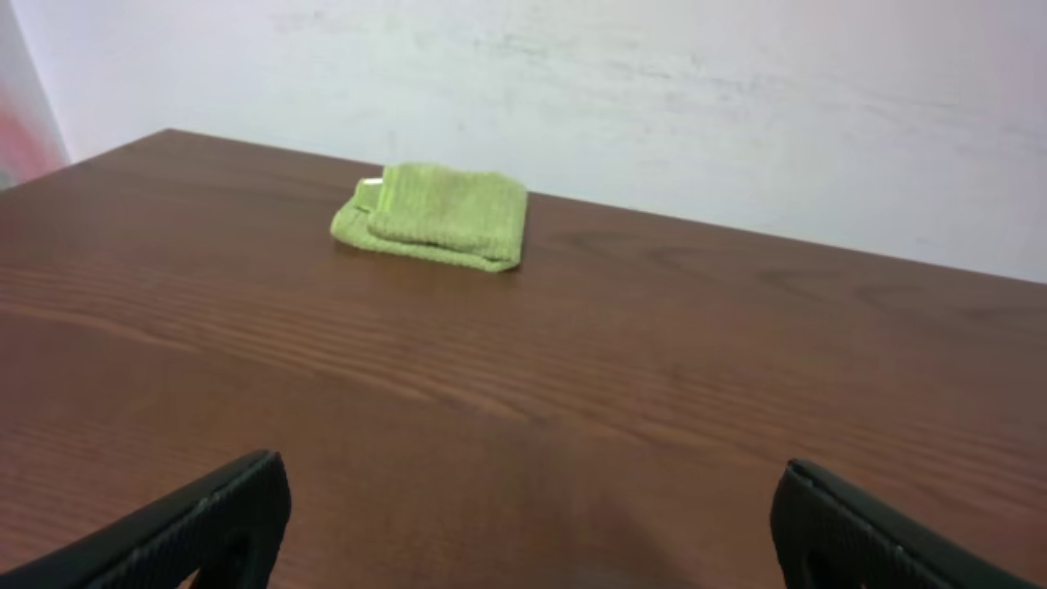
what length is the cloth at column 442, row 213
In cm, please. 15.7 cm
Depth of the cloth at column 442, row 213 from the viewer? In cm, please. 48.3 cm
